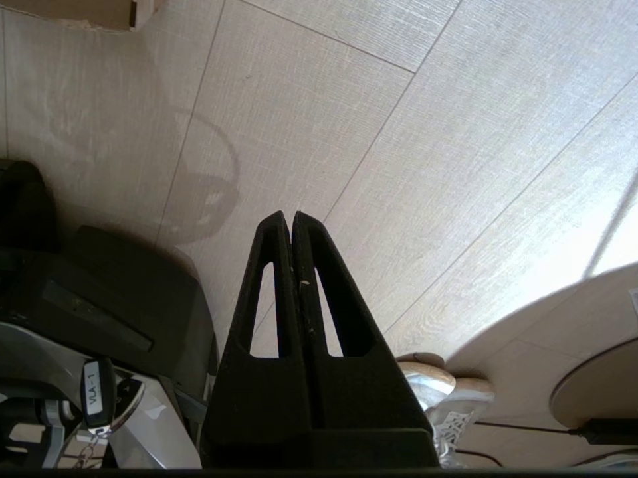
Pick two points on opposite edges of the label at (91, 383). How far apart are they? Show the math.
Physical span ≈ 4.0 cm
Endpoints: (90, 362), (94, 413)
Span in the image = √((94 − 90)² + (413 − 362)²) = 51 px
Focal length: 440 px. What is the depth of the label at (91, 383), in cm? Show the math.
Depth = focal length × physical span ÷ span in the image = 440 × 4.0 ÷ 51 = 34.5 cm
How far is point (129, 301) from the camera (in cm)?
43.9
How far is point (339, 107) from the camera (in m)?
0.459
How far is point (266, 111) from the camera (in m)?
0.467
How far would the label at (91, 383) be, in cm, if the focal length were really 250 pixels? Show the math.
Depth = focal length × physical span ÷ span in the image = 250 × 4.0 ÷ 51 = 19.6 cm
